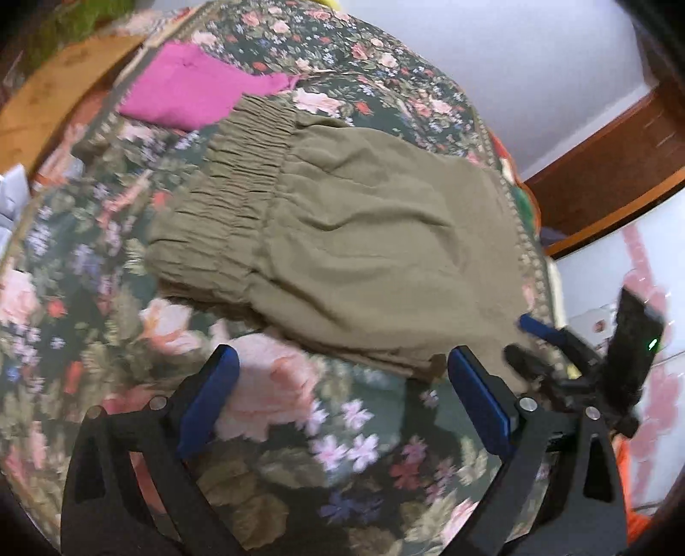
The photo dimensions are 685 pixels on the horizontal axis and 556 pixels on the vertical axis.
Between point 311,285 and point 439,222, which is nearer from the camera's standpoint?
point 311,285

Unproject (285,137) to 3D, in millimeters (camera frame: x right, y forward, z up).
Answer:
(-43, 172, 102)

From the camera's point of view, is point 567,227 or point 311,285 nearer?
point 311,285

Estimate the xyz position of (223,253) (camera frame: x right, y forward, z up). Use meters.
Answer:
(-0.056, 0.113, 0.010)

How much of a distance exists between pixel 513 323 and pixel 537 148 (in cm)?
227.1

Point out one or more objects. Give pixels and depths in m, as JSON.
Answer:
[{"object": "floral bedspread", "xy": [300, 449], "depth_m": 0.086}, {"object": "folded magenta garment", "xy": [193, 90], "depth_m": 0.248}]

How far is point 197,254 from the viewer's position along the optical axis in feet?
0.343

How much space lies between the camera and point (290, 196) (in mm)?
151

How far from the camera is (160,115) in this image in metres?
0.224

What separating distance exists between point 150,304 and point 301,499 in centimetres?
11.4

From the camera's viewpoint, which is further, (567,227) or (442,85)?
(567,227)

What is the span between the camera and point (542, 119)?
1.285m

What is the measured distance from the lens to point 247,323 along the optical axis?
12.2 cm

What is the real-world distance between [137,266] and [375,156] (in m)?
0.202

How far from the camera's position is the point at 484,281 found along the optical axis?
243 mm

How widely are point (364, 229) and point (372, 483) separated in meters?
0.141

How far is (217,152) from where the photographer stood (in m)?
0.131

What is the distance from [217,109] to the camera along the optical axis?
0.891ft
